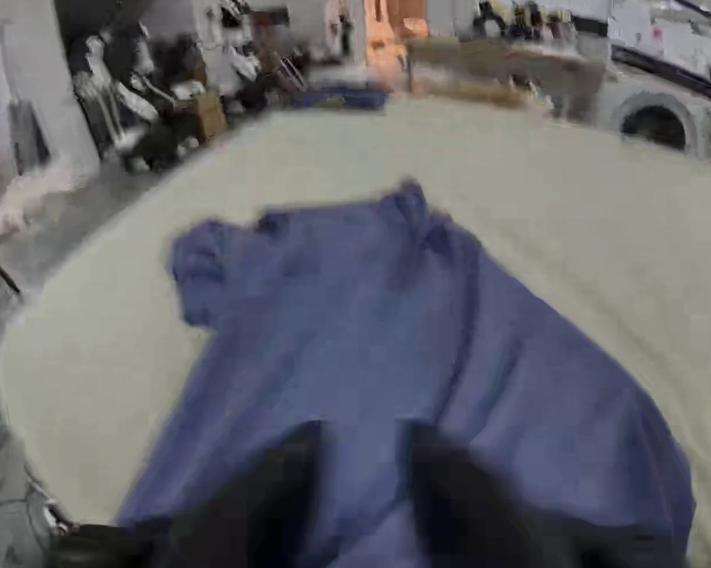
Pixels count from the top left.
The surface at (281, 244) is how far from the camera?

12.6 inches

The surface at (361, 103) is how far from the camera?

29.1 inches

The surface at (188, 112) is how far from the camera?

86.9 inches

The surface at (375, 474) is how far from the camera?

6.8 inches

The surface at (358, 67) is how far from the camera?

125.4 inches

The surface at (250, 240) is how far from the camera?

12.6 inches

